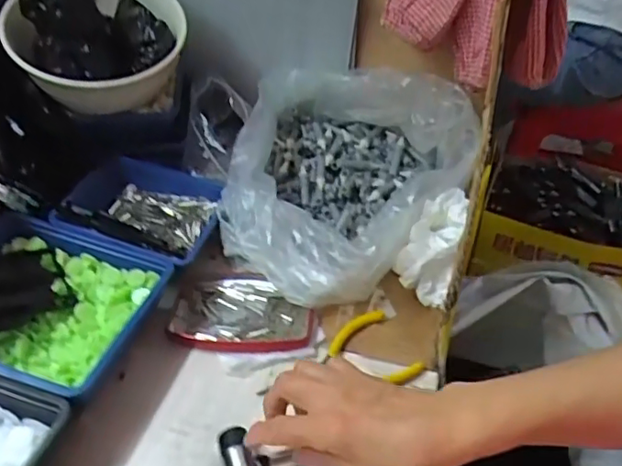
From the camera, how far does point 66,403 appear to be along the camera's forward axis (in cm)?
39.5

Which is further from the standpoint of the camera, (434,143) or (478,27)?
(434,143)

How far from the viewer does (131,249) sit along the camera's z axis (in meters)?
0.515

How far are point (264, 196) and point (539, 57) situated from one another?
0.890 ft

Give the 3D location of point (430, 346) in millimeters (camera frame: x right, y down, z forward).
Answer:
(97, 92, 481)

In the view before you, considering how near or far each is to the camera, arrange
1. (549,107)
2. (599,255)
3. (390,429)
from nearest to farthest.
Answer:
(390,429), (599,255), (549,107)

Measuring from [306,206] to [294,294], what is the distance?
140mm

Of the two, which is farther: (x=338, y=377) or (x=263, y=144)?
(x=263, y=144)

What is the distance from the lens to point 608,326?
65.8 centimetres

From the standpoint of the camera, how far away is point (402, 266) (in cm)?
54.7

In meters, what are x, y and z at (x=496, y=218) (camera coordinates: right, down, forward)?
(0.328, -0.025, 1.043)

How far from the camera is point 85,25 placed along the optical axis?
0.546 meters

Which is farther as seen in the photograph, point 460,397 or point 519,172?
point 519,172

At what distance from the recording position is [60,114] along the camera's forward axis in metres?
0.568

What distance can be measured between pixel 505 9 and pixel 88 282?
40.3cm

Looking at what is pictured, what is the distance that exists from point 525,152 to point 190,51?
31.83 inches

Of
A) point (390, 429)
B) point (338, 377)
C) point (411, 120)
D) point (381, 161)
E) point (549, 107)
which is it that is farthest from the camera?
point (549, 107)

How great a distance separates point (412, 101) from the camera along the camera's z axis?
0.591 m

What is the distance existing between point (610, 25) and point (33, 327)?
3.506 ft

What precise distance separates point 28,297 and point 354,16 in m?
0.430

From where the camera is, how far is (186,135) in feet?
2.032

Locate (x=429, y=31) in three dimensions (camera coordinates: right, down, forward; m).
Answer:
(0.108, -0.182, 0.536)

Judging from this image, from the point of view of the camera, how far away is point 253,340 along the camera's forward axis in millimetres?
498
